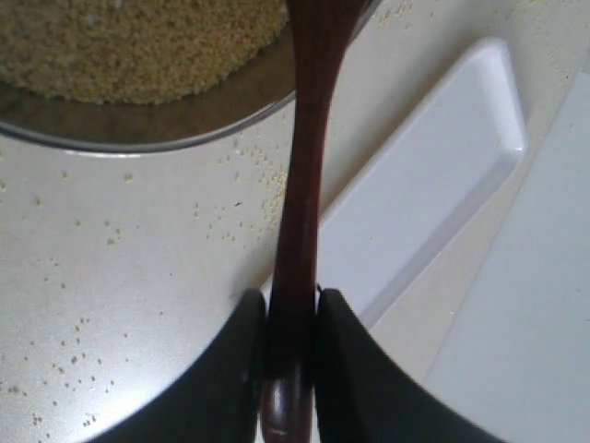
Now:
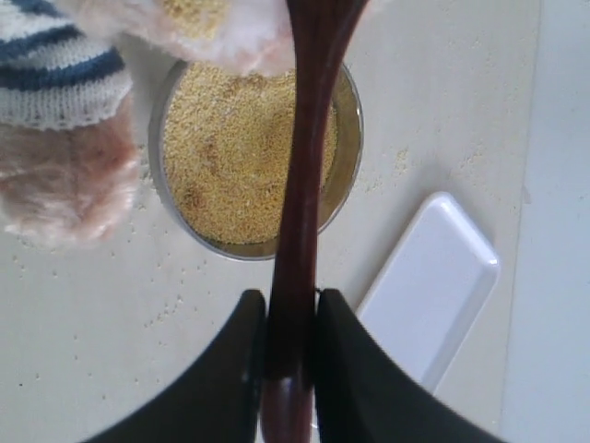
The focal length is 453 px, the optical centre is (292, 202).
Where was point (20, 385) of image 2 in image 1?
out of view
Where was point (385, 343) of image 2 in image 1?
[359, 245]
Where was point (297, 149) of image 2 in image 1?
moved
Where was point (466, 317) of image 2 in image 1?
[462, 213]
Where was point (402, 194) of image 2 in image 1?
[437, 32]
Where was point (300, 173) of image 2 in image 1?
moved
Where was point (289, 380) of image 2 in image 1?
moved
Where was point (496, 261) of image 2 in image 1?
[521, 148]
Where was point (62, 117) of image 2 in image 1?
out of view
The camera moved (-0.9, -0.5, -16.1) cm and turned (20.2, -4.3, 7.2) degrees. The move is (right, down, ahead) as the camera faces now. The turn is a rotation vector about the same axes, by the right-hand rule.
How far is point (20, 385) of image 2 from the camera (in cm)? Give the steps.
Match in image 1: out of view, so can't triangulate
Depth ≈ 27.4 cm
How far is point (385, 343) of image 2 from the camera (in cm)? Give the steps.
Match in image 1: (359, 245)
Lens distortion: small
Without the rotation = (359, 245) rotated by (-20.2, 4.3, -7.2) degrees = (419, 408)
Shift in y = 408 − 343 = 65 px
Pixels from centre = 408 − 202 = 206 px
Depth = (focal length × move down − pixels from centre × move ahead) ÷ shift = (453 × (-0.5) − 206 × (-16.1)) ÷ 65 = (-226.5 − (-3316.6)) ÷ 65 = 3090.1 ÷ 65 = 47.5 cm
